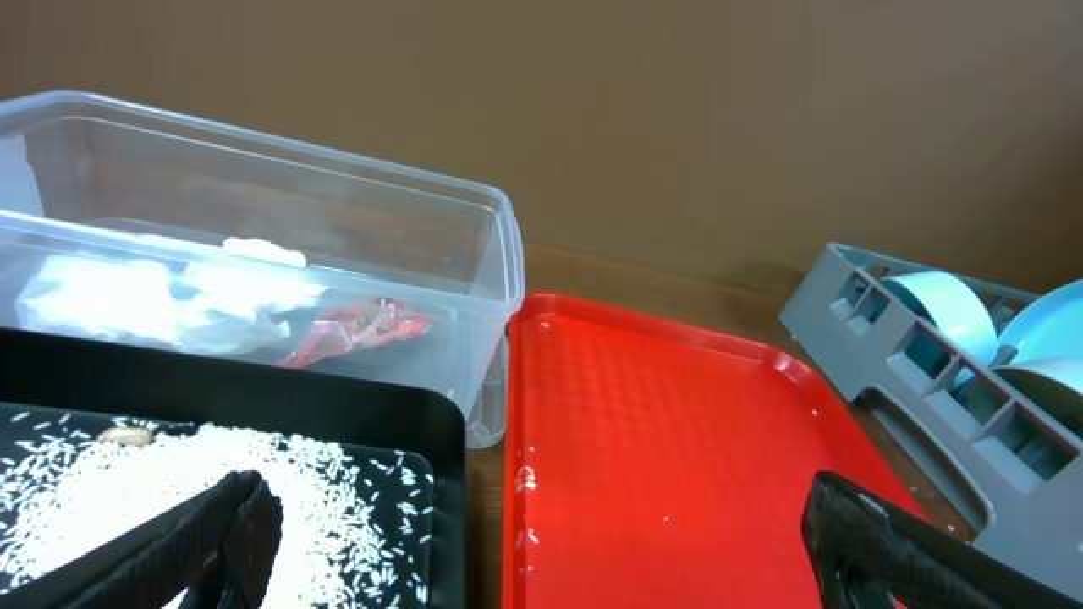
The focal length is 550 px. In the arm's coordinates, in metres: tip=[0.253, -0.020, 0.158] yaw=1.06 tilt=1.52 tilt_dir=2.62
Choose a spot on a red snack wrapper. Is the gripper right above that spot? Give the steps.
Red snack wrapper: at (378, 322)
Spot straight below the gripper: below the picture
Gap right in the picture ~ -0.064 m
Gap up in the picture ~ 0.180 m
Picture right, in the arm's axes = (cos(yaw), sin(yaw)) = (cos(1.06), sin(1.06)) = (0.489, 0.872)
Picture up, in the arm's axes = (-sin(yaw), cos(yaw)) = (-0.872, 0.489)
Move = gap right * picture right + gap up * picture up = -0.064 * (0.489, 0.872) + 0.180 * (-0.872, 0.489) = (-0.188, 0.032) m
Target = tip + move = (0.253, -0.020) + (-0.188, 0.032) = (0.065, 0.012) m
Distance to move = sqrt((-0.188)**2 + 0.032**2) = 0.191 m
Lined up (within 0.02 m)? 0.191 >= 0.02, so no
